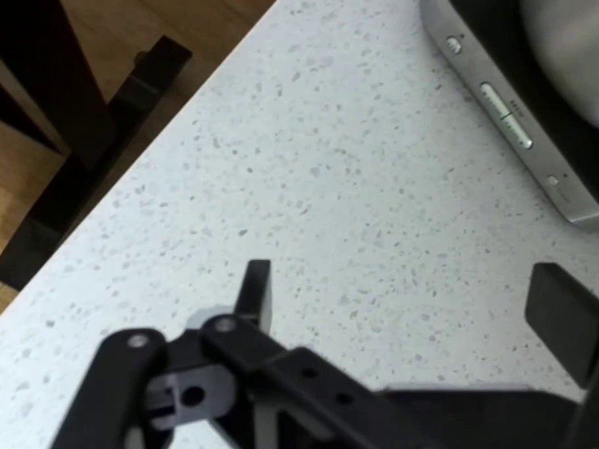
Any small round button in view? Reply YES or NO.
YES
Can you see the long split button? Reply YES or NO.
YES
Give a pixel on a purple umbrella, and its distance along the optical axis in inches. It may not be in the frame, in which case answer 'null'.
null
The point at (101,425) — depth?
3.3 inches
